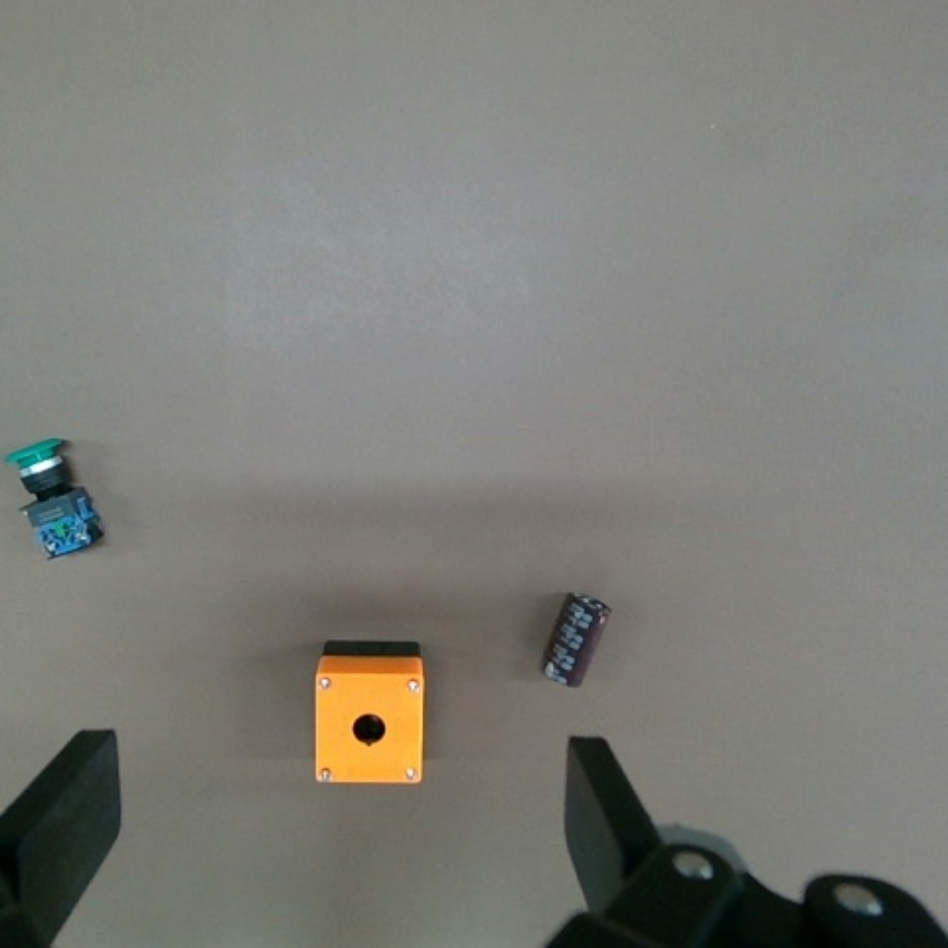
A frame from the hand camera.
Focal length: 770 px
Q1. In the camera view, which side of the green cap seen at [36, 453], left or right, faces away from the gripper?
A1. left

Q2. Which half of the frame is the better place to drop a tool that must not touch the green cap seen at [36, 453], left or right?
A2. right

